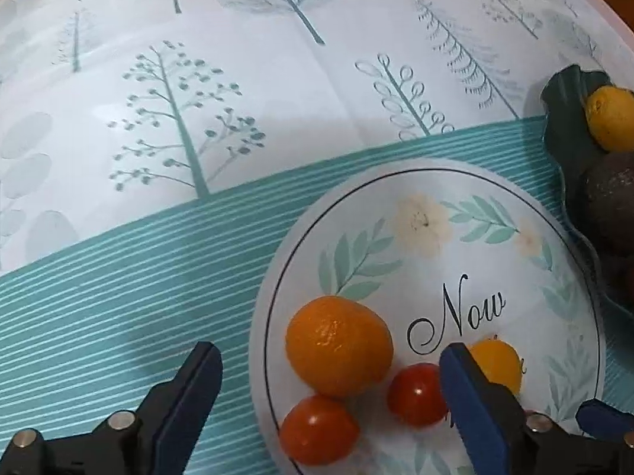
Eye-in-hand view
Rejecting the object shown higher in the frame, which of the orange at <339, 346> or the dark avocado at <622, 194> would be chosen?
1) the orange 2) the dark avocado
1

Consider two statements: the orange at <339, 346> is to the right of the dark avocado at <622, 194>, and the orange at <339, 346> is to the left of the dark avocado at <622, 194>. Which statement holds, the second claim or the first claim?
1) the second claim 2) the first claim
1

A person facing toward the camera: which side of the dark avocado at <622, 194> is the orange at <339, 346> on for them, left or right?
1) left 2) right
2

